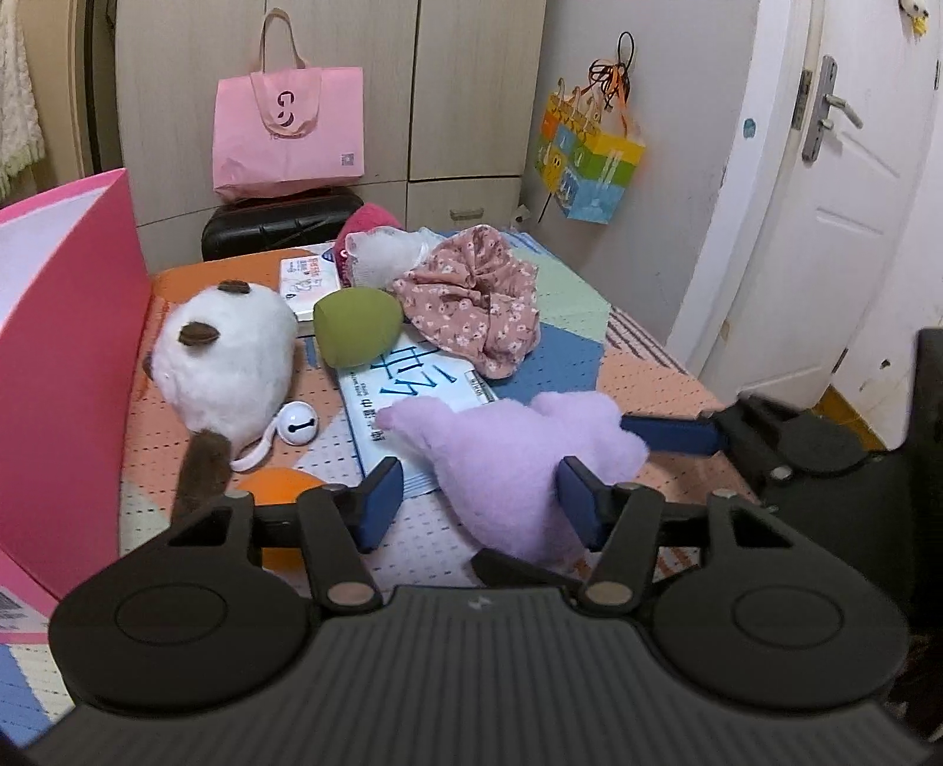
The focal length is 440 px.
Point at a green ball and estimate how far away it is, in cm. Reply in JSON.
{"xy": [358, 323], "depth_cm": 20.9}
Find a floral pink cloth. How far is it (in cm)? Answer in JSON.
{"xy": [470, 299], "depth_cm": 24.3}
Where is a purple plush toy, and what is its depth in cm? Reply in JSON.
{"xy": [495, 456], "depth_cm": 15.6}
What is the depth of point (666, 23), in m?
0.59
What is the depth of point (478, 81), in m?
0.94
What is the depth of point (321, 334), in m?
0.21
